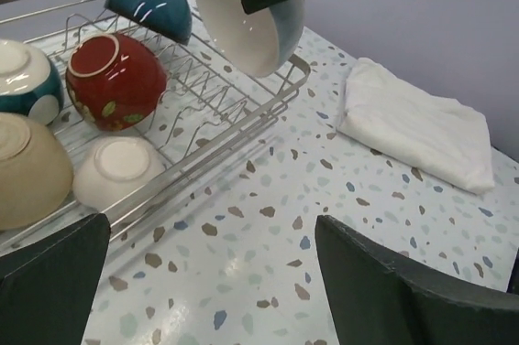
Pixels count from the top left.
### How far ahead along the tool axis is the white bowl at [118, 165] from the TCP?
a: 153mm
b: 292mm
a

### Along the approach direction, how far is the tan bowl at [4, 171] past the fingertips?
a: 256mm
b: 117mm
b

### Is the gap between the fingertips and the dish rack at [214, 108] smaller than 800mm?
a: No
b: Yes
b

### Should you shift left or right to be lined up with the white bowl at [118, 165]?
a: right
b: left
b

